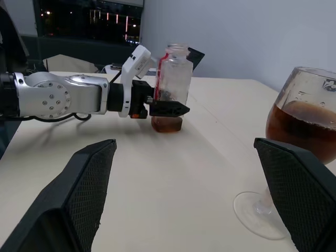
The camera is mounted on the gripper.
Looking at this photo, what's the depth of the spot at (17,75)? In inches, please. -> 11.0 inches.
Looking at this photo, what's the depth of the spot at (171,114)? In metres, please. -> 0.392 metres.
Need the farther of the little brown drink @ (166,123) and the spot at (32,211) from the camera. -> The little brown drink @ (166,123).
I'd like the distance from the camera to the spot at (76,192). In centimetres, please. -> 6.1 centimetres.
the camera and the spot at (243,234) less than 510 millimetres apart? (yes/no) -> Yes.
